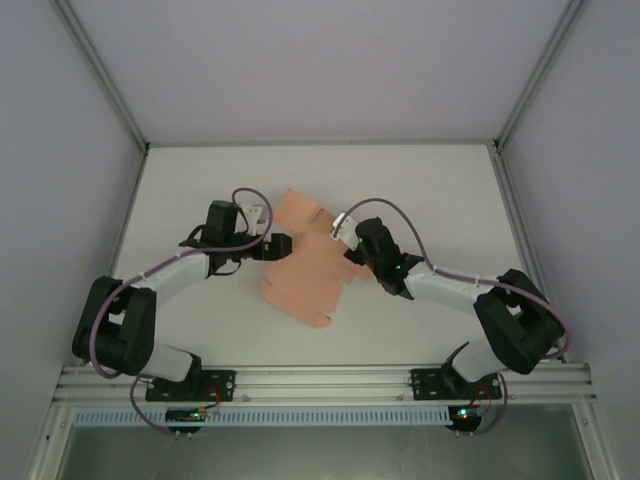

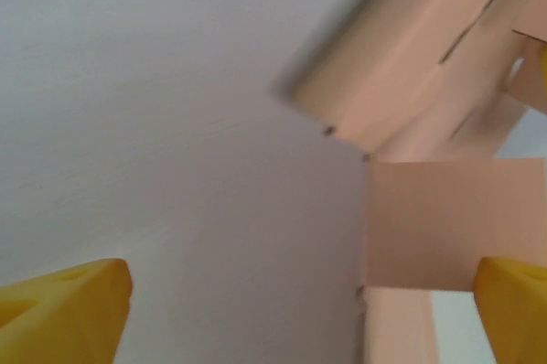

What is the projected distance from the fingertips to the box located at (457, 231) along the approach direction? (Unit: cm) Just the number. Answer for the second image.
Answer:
1.0
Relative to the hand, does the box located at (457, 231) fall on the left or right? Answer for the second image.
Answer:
right
